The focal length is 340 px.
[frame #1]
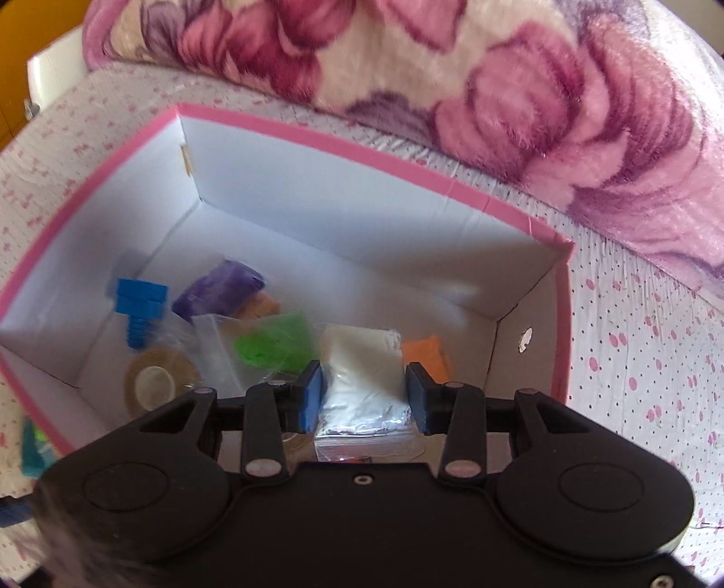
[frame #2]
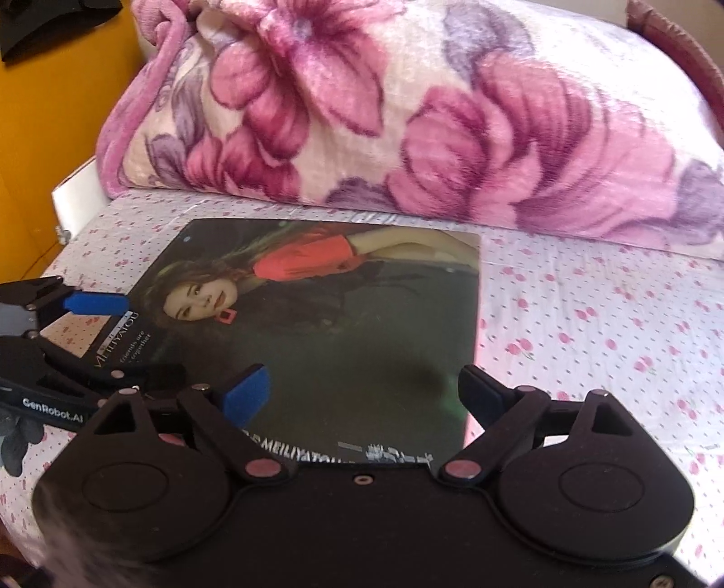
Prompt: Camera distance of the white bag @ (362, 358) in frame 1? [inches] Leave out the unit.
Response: 5.2

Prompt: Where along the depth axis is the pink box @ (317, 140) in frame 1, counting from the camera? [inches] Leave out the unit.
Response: 7.1

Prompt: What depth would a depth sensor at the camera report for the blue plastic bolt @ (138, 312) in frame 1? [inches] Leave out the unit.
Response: 7.3

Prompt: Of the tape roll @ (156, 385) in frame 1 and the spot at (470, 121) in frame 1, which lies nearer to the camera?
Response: tape roll @ (156, 385) in frame 1

